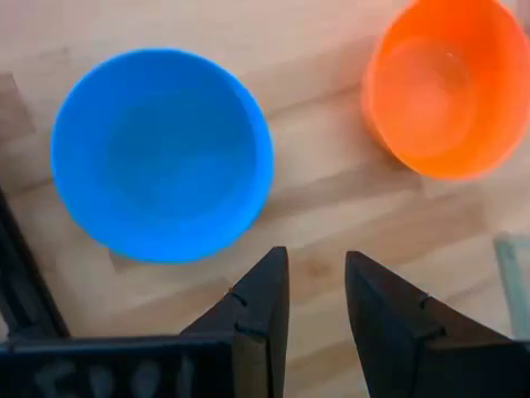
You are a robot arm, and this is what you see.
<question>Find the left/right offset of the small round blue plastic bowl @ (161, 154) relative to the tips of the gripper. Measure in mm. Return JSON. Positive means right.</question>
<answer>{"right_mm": -97}</answer>
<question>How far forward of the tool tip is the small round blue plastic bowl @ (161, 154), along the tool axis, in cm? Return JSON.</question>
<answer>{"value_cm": 14.1}</answer>
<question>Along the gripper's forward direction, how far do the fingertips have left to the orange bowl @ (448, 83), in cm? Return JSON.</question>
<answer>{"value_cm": 19.0}</answer>
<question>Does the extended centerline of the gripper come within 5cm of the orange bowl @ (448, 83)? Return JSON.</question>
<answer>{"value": false}</answer>
